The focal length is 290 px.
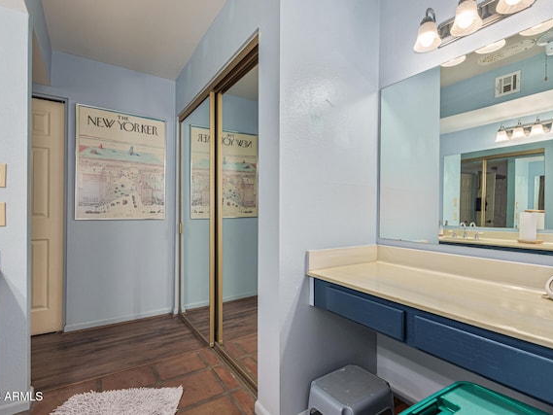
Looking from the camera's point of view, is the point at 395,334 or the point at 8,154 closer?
the point at 395,334

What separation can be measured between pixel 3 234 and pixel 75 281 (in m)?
1.36

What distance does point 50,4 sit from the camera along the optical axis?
2206 millimetres

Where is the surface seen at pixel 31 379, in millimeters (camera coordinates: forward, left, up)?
(2122, 1733, -1220)

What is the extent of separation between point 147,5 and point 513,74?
240 cm

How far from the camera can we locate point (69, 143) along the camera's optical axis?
2882mm

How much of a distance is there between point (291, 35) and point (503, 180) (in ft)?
4.28

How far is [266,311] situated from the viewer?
65.0 inches

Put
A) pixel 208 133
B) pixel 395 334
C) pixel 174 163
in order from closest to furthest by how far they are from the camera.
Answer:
pixel 395 334 < pixel 208 133 < pixel 174 163

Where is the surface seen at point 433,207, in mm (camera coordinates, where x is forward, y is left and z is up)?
(1706, -935, 0)

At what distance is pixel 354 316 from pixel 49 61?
10.7 feet

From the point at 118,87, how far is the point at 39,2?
38.9 inches

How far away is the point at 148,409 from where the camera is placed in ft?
5.81

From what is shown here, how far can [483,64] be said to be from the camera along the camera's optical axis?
1.44 metres

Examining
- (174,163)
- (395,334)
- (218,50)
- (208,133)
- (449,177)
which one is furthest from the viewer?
(174,163)

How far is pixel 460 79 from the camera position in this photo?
154 centimetres

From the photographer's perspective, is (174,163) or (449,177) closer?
(449,177)

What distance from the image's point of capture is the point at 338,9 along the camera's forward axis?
5.65ft

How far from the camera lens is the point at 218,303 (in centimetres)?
254

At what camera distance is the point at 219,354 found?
2431 mm

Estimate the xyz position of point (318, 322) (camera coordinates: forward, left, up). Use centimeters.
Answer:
(166, -24, -65)

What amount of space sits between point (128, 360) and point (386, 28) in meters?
3.07

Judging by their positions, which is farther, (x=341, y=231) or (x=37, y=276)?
(x=37, y=276)
